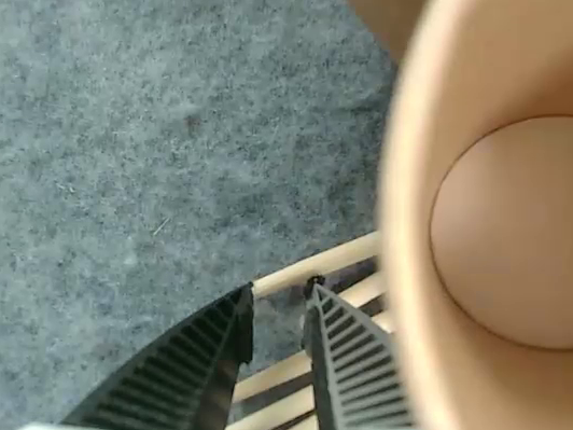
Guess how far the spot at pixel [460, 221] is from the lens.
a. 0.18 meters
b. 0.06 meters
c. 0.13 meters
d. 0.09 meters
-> c.
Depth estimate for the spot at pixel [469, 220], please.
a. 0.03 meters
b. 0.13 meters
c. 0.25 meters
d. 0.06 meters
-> b.
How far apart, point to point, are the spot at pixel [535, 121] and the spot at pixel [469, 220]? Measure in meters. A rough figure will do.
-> 0.03 meters
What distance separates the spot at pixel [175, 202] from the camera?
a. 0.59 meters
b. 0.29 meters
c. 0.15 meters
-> c.
